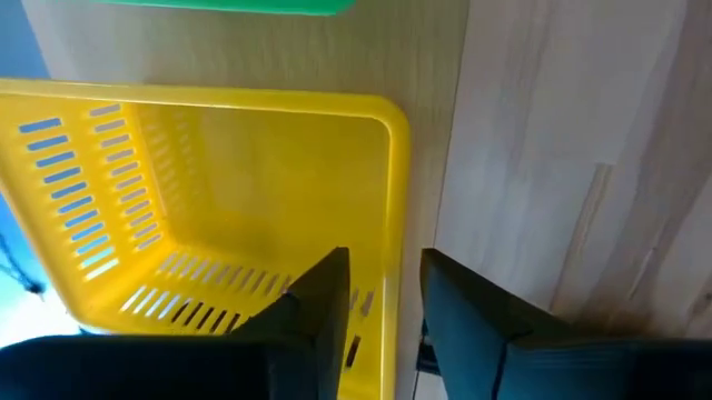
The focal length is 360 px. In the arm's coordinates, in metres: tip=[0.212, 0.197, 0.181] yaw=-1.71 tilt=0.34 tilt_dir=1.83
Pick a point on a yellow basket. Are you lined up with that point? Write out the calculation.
Yellow basket: at (176, 240)
Spot straight below the gripper: (452, 115)
Error right in the picture ~ -0.136 m
Error up in the picture ~ -0.045 m
Picture right, in the arm's axes = (cos(yaw), sin(yaw)) = (cos(-1.71), sin(-1.71)) = (-0.139, -0.990)
Picture up, in the arm's axes = (-sin(yaw), cos(yaw)) = (0.990, -0.139)
Move = error right * picture right + error up * picture up = -0.136 * (-0.139, -0.990) + (-0.045) * (0.990, -0.139) = (-0.026, 0.141) m
Goal = tip + move = (0.212, 0.197) + (-0.026, 0.141) = (0.186, 0.338) m
Length of the move = sqrt((-0.026)**2 + 0.141**2) = 0.143 m
Lined up (within 0.02 m)? 0.143 >= 0.02, so no
